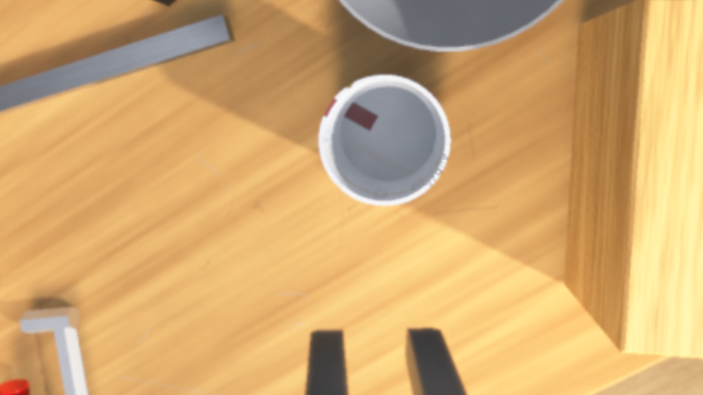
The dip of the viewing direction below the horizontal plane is 79 degrees.
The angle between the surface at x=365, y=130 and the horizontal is 0 degrees.
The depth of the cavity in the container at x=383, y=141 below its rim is 3.4 cm.
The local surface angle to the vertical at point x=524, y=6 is 35 degrees.
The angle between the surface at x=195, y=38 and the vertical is 90 degrees.
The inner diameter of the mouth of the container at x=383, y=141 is 3.4 cm.
